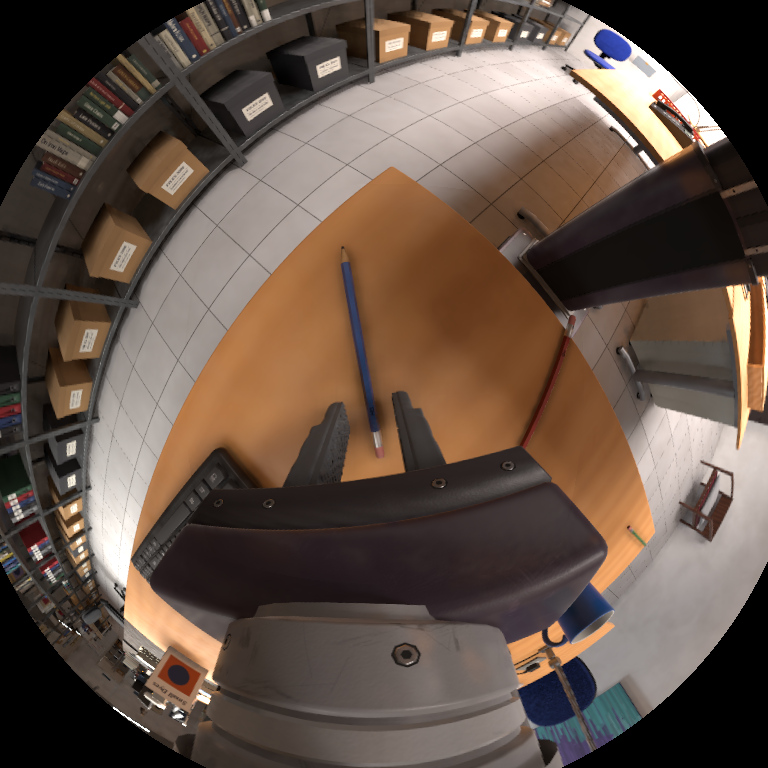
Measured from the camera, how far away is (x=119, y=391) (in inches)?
37.36

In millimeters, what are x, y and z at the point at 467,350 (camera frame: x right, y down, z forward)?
(68, -27, 198)

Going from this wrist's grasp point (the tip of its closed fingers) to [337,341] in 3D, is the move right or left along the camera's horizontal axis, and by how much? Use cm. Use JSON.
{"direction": "left", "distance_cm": 2.7}

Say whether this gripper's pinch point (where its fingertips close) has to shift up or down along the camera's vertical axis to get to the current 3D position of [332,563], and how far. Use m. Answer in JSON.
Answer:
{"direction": "down", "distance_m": 0.017}

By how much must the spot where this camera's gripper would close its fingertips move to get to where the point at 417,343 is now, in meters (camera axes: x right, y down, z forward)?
(0.036, -0.052, 0.013)

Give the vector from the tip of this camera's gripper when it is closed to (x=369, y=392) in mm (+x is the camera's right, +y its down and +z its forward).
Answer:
(-1, -14, 10)

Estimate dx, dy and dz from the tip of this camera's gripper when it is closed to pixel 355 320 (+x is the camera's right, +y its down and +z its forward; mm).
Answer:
(-12, -68, 3)

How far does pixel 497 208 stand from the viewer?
87.0 centimetres

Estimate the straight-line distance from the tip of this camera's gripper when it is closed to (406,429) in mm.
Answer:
66

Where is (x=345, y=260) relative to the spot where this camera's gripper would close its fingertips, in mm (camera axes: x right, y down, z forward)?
(-20, -117, -2)

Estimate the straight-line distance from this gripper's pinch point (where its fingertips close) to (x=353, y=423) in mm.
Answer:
27

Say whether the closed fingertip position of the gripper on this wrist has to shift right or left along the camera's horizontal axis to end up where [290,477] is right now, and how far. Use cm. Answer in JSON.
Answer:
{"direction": "left", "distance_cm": 2.9}

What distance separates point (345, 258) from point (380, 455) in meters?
0.159

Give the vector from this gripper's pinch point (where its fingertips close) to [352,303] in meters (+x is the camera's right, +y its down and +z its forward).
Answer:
(-0.014, -0.082, 0.002)

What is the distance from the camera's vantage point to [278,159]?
82.6cm

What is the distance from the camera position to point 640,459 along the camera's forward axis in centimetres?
102.6

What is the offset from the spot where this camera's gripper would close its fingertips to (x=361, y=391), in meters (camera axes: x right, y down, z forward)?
(-0.008, -0.014, 0.017)

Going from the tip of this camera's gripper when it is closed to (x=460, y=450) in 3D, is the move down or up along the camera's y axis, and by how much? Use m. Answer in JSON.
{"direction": "down", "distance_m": 0.037}
